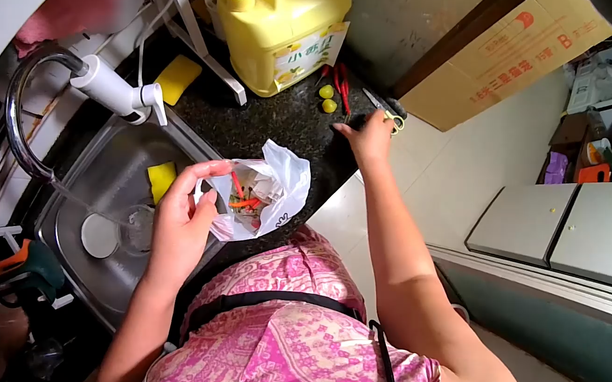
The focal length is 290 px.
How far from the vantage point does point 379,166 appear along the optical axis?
1.477ft

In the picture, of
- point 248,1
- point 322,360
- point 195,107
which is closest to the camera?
point 322,360

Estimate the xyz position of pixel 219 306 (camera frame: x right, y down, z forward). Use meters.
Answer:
(-0.107, 0.145, 0.330)

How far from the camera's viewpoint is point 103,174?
1.902 ft

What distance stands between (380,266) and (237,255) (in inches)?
10.86

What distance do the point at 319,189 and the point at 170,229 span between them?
0.353 metres

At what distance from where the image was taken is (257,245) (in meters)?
0.539

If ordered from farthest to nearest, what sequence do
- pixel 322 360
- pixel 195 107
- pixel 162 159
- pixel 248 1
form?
pixel 162 159 > pixel 195 107 > pixel 248 1 > pixel 322 360

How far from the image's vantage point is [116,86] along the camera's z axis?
15.05 inches

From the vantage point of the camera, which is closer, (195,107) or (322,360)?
(322,360)

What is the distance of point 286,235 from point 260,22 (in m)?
0.384

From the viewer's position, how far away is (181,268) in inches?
10.19

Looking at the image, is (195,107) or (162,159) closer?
(195,107)

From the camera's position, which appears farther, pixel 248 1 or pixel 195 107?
pixel 195 107

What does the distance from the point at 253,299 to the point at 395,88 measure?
48.1cm

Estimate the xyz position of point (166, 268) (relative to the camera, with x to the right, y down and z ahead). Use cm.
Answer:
(-13.7, 7.4, 25.1)

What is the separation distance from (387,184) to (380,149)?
0.071 meters

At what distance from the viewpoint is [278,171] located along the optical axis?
410 mm

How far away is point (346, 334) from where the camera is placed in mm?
226

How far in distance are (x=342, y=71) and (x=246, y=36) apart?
27.1cm

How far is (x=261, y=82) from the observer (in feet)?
1.586

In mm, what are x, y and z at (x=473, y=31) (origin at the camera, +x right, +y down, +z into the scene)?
(229, -219, 294)

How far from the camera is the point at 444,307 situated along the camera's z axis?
0.266 m
